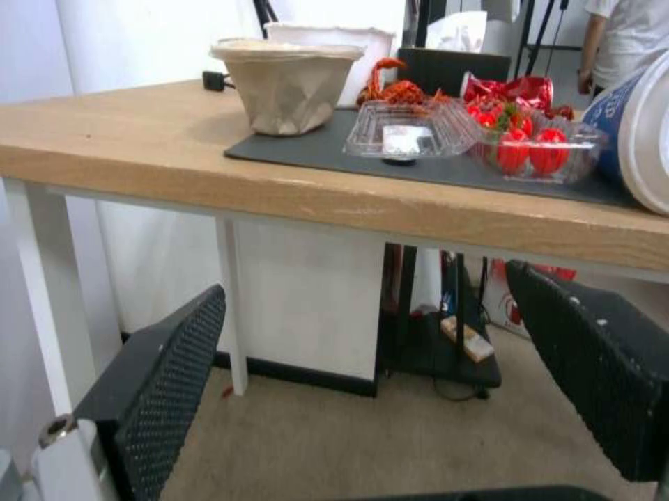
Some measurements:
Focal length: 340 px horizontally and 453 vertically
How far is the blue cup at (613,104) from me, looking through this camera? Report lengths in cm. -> 26.6 centimeters.
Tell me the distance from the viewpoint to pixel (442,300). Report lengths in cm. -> 136.8 centimeters.
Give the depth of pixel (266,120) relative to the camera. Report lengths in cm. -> 33.9 centimeters.
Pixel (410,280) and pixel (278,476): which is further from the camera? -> Pixel (410,280).
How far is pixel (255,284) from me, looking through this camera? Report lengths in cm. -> 105.4 centimeters.
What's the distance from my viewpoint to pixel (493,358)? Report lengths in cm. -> 116.3 centimeters.
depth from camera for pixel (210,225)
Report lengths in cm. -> 101.4 centimeters.
